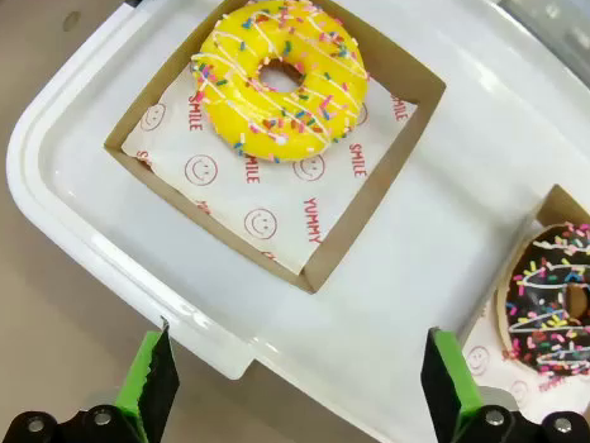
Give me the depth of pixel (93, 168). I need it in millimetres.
233 mm
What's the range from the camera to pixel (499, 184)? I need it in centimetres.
27.6 cm
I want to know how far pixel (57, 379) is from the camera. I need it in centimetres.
22.7 cm
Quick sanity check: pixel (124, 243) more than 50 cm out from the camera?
no
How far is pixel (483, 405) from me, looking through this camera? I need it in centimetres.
10.4 cm
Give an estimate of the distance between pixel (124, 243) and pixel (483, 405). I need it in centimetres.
19.1 cm
